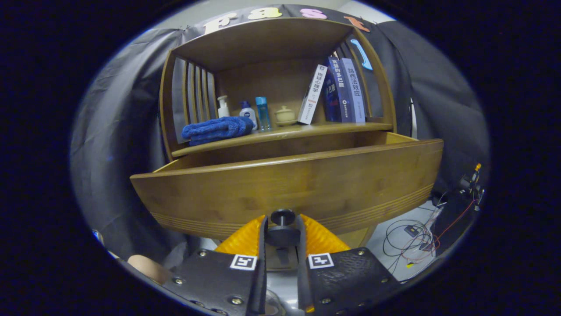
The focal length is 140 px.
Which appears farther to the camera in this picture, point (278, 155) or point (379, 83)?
point (278, 155)

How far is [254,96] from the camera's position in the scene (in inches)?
21.81

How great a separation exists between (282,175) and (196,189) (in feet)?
0.354

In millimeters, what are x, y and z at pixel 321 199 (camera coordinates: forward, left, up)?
(149, -41, -45)

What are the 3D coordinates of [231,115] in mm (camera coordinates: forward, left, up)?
(582, 242, 251)

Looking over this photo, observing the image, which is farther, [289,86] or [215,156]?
[289,86]

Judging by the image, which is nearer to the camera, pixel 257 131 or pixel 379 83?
pixel 379 83

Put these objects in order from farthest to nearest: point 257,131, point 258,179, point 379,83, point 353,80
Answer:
1. point 257,131
2. point 353,80
3. point 379,83
4. point 258,179

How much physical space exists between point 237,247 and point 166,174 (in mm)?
154

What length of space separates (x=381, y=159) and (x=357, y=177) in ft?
0.125

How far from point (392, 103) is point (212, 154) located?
52.2 cm

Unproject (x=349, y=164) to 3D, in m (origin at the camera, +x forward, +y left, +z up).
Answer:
(0.137, -0.066, -0.001)

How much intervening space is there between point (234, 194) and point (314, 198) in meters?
0.087

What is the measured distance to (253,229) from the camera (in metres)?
0.113

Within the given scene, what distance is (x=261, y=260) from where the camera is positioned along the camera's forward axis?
0.225 ft

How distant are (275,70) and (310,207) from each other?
25.30 inches

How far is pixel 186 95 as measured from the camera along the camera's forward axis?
32.0 cm

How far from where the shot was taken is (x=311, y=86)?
1.272 feet

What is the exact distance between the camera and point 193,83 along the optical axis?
0.338m

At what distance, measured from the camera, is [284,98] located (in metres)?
0.560

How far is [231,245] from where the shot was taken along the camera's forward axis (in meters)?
0.084

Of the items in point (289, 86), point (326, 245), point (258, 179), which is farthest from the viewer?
point (289, 86)

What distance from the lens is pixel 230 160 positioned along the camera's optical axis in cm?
42.1
